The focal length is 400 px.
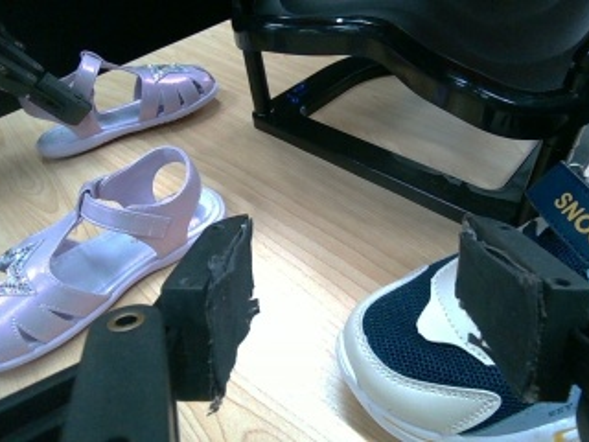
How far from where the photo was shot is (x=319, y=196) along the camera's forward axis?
30.9 centimetres

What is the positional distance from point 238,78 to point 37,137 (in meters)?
0.22

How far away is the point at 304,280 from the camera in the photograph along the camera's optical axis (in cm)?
25.6

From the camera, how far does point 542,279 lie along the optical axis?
0.222 feet

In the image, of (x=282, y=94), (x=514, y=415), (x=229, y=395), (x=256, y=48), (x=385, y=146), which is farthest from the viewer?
(x=282, y=94)

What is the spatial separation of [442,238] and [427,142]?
0.11 metres

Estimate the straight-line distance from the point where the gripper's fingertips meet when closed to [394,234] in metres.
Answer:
0.17

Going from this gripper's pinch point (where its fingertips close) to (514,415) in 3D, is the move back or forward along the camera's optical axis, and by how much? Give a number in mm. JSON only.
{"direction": "forward", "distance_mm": 39}

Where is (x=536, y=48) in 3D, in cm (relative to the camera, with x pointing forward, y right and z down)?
(20.1, 12.7, -9.1)

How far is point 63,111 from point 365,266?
0.28m

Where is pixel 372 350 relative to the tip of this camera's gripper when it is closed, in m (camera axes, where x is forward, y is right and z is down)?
(0.056, 0.017, 0.049)

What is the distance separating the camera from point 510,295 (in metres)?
0.08

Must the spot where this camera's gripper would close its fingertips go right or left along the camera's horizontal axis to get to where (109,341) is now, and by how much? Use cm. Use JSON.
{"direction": "left", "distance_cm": 4.5}

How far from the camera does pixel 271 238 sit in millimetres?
286

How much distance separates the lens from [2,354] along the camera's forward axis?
22.3cm

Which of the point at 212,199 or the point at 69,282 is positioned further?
the point at 212,199

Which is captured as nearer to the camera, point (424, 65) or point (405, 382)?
point (405, 382)

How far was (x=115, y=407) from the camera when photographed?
0.170 ft

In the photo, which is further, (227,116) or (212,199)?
(227,116)

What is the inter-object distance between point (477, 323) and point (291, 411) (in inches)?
5.48

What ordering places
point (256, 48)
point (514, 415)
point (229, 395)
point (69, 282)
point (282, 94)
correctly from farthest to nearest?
point (282, 94), point (256, 48), point (69, 282), point (229, 395), point (514, 415)

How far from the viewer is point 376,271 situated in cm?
25.2

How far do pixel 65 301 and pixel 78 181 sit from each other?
16.5 centimetres

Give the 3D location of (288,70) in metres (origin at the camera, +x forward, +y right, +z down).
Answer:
(0.460, -0.007, -0.172)

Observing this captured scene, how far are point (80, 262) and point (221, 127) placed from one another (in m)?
0.18

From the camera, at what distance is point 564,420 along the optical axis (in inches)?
5.90

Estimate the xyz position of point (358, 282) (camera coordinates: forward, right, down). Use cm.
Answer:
(24.9, 4.0, 3.9)
